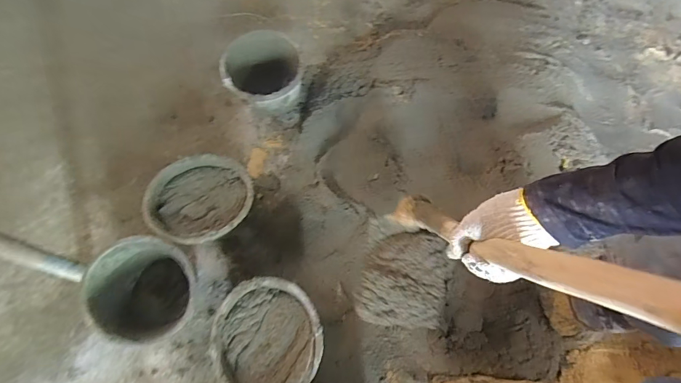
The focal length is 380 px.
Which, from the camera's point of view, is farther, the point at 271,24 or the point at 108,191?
the point at 271,24

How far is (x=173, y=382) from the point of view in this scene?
0.93 metres

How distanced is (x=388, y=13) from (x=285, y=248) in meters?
0.95

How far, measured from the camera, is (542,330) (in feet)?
3.06

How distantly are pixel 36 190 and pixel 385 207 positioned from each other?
101.0 centimetres

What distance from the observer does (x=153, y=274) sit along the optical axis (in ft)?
3.43

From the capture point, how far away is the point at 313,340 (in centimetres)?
81.8

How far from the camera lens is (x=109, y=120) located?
1188mm

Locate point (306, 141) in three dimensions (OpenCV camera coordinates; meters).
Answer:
(-0.103, -0.152, 1.165)

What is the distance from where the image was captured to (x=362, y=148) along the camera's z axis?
1155mm

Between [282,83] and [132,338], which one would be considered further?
[282,83]

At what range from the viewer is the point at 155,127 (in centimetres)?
120.4

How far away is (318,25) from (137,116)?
27.33 inches

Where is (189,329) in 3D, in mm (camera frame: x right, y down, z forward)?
(-387, 354, 978)

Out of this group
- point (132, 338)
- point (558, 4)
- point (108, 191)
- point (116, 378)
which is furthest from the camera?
point (558, 4)

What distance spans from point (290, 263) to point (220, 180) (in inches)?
11.31

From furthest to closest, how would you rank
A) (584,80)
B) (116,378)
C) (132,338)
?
(584,80) → (116,378) → (132,338)

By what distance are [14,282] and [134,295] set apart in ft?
1.12

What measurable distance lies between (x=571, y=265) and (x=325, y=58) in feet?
3.76

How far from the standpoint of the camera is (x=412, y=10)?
1.42 m

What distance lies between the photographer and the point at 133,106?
121.3 centimetres

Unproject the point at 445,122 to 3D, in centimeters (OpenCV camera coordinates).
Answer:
(31.4, -20.7, 113.8)

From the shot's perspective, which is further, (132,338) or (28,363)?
(28,363)
